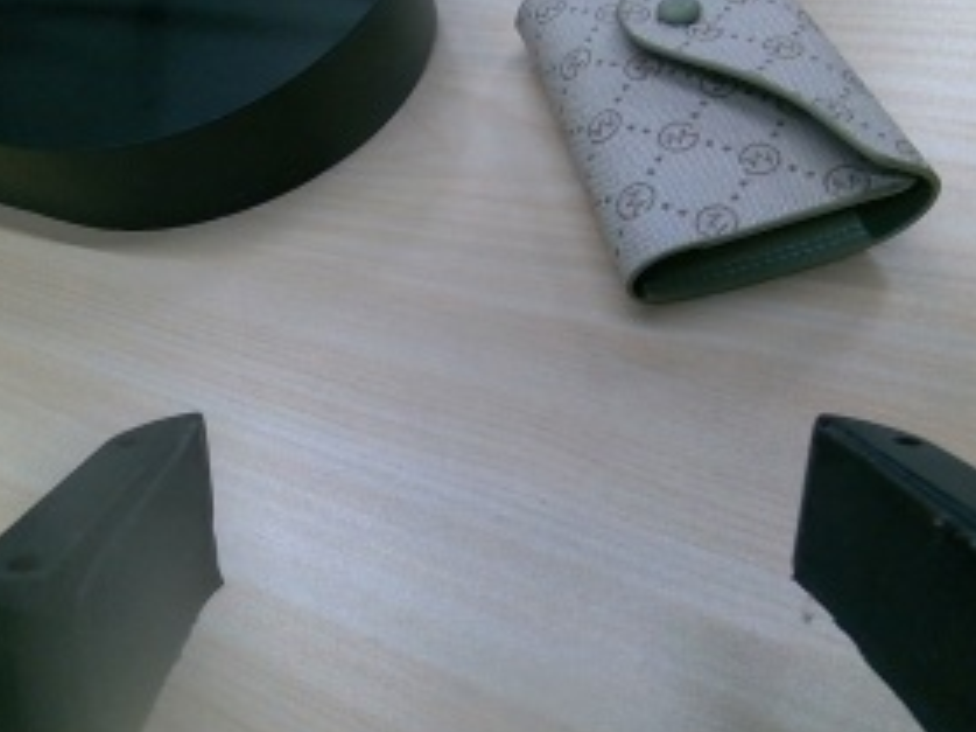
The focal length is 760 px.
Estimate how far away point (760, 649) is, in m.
0.132
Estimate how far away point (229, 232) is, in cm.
20.8
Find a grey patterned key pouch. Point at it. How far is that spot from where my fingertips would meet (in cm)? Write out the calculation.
Where the fingertips would meet: at (496, 450), depth ≈ 11.2 cm
Grey patterned key pouch: at (753, 169), depth ≈ 15.9 cm
Ahead = object depth − fingertip depth = 15.9 − 11.2 = 4.7 cm
Right of the fingertips ≈ 5.8 cm
Down from the fingertips ≈ -5.6 cm
Straight-line distance = √(ahead² + right² + down²) = √(4.7² + 5.8² + (-5.6)²) = 9.3 cm
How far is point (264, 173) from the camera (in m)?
0.204
